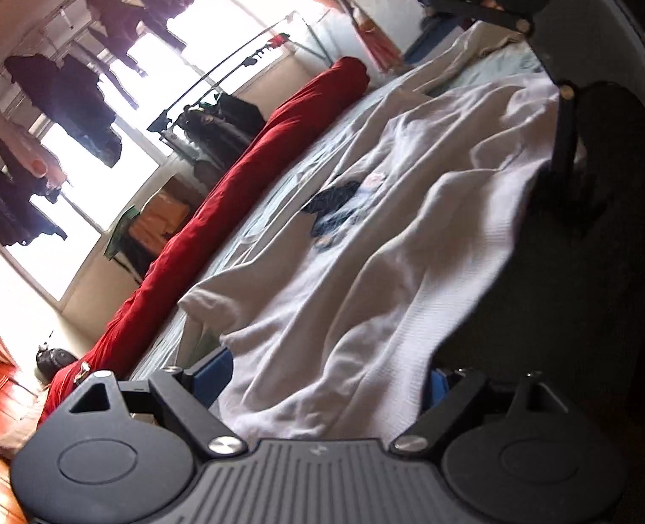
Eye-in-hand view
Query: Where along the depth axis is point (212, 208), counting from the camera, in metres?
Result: 0.834 m
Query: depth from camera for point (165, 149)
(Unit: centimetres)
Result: 238.9 cm
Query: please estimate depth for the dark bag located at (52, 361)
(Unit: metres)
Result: 1.354 m
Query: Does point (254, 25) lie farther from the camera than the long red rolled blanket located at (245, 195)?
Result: yes
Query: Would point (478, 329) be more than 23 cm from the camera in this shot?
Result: no
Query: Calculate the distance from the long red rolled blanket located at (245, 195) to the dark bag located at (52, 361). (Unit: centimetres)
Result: 173.0 cm
